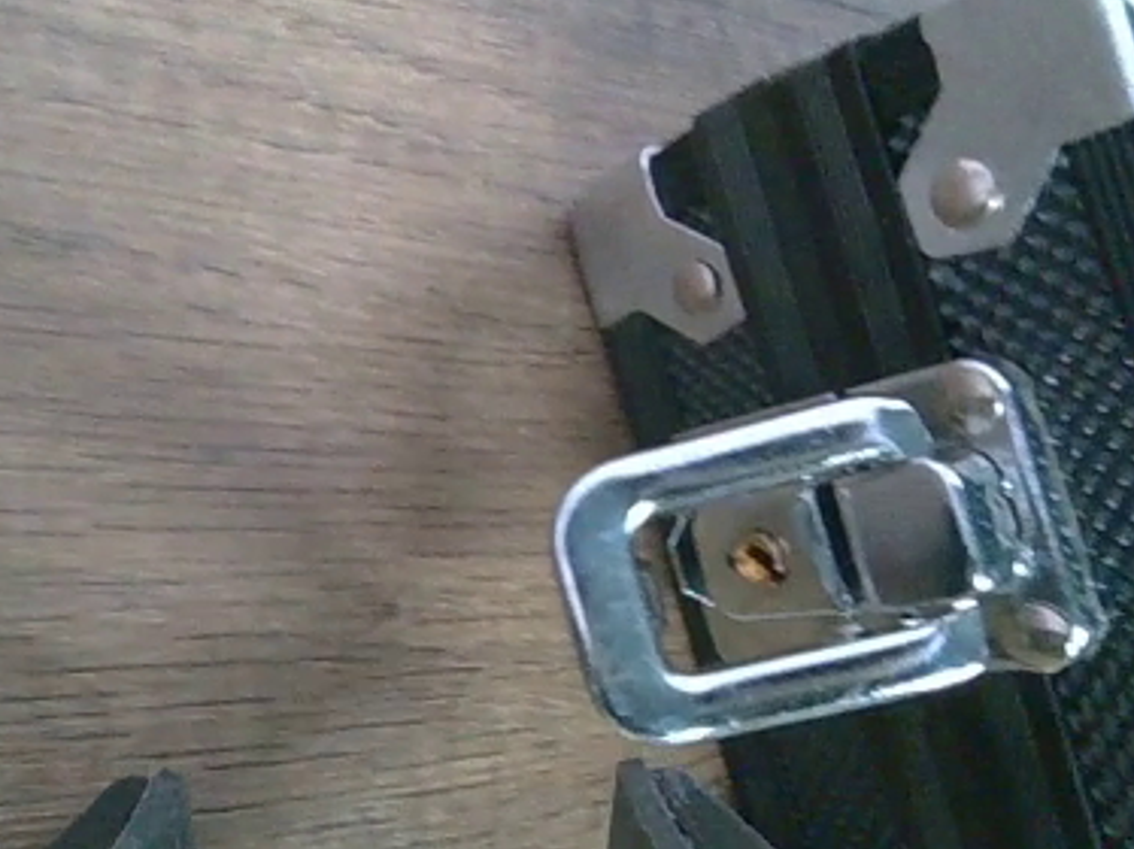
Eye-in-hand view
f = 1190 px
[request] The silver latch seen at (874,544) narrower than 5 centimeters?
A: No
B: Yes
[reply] B
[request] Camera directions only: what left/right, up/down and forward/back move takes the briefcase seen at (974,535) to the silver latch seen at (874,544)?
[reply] 0.5 centimeters to the left, 0.2 centimeters down and 0.7 centimeters forward
